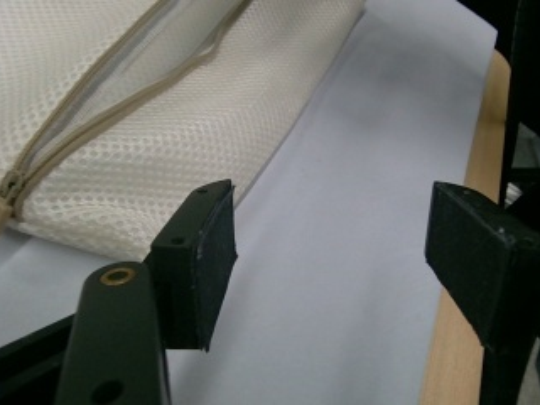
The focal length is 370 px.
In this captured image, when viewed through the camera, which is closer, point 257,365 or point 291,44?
point 257,365

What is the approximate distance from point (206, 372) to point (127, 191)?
0.080 metres

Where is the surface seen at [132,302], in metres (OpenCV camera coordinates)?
(-0.024, 0.017, 0.065)

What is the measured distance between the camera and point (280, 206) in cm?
19.1

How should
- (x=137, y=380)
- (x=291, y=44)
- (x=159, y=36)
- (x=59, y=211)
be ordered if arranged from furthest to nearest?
(x=291, y=44)
(x=159, y=36)
(x=59, y=211)
(x=137, y=380)

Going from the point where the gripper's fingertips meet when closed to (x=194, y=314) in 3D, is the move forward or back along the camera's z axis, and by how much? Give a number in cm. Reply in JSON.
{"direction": "back", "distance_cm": 3.4}

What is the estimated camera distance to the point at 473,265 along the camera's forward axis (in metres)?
0.079

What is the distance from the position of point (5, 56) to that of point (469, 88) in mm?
312

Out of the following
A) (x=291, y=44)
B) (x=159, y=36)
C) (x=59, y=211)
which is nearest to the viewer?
(x=59, y=211)

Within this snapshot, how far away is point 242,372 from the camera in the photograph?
0.151 meters

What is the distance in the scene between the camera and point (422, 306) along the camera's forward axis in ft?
0.620

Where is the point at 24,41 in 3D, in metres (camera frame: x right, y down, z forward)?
(-0.119, -0.079, 0.186)

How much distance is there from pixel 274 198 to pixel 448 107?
172mm

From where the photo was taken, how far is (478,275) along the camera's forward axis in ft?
0.251

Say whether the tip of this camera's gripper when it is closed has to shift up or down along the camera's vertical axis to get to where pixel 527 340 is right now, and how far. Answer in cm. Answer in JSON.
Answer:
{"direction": "down", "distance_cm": 2.6}

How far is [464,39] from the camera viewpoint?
32.6cm

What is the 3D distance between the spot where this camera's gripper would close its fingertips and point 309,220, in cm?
8.2

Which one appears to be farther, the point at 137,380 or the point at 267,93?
the point at 267,93

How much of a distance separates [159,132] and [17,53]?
83 millimetres

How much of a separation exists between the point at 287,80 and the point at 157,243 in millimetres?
175

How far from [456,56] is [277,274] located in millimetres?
264

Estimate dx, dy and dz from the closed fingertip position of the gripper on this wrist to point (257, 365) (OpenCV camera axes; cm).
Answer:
(-2.3, 6.6, 4.3)

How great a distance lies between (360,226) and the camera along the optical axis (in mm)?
200

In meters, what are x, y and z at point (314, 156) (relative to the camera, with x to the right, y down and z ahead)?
(0.026, -0.027, 0.213)

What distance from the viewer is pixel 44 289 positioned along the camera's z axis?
0.144m

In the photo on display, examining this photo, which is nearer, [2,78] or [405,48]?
[2,78]

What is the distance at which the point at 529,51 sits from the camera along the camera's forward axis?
0.879 ft
